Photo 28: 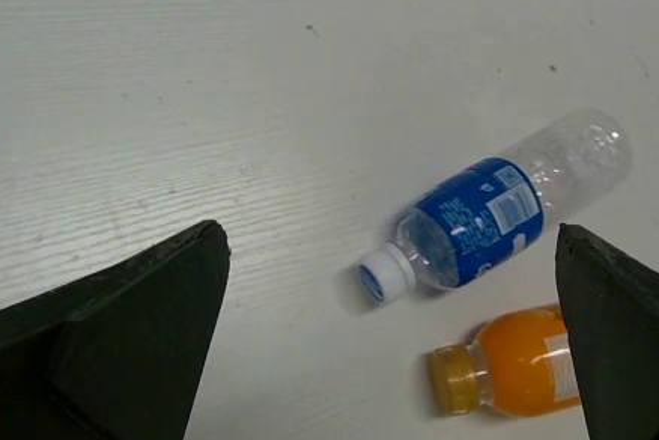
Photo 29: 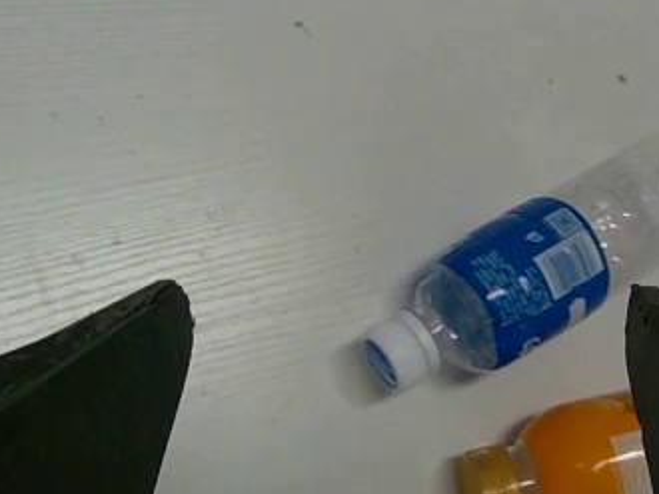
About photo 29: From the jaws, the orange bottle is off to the right as seen in the photo.
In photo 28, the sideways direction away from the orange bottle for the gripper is left.
